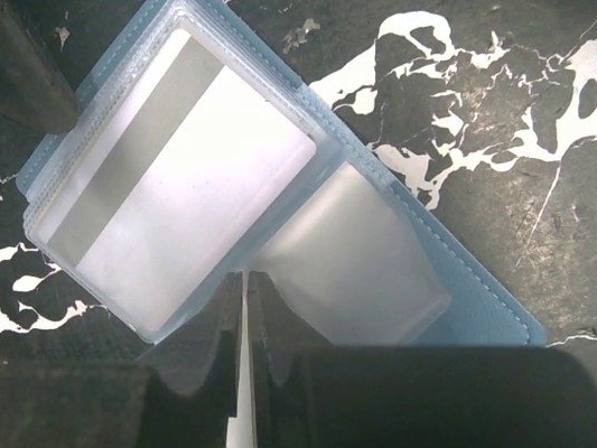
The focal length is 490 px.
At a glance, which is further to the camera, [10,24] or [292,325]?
[10,24]

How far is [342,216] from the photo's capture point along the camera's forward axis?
5.67 inches

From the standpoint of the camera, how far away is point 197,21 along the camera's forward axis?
13.9 centimetres

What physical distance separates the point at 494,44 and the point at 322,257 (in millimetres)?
77

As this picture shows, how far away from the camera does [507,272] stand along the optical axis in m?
0.149

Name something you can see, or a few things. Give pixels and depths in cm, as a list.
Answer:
- holder [469, 302]: 14.8 cm

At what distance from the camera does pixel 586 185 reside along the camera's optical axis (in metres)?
0.141

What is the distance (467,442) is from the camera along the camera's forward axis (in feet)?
0.102

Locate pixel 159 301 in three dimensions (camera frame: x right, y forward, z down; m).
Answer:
(-0.047, 0.159, 0.026)

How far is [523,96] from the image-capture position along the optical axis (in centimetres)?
14.1

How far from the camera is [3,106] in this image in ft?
0.456

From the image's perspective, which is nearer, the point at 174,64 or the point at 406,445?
the point at 406,445

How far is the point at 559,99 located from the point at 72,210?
5.88 inches

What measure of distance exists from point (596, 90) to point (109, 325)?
0.177 metres

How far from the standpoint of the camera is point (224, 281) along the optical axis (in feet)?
0.424

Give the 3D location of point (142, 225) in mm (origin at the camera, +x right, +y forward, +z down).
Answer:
(-50, 152, 1)

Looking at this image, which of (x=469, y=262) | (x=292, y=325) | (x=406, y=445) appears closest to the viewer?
(x=406, y=445)

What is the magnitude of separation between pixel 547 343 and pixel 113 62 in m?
0.163
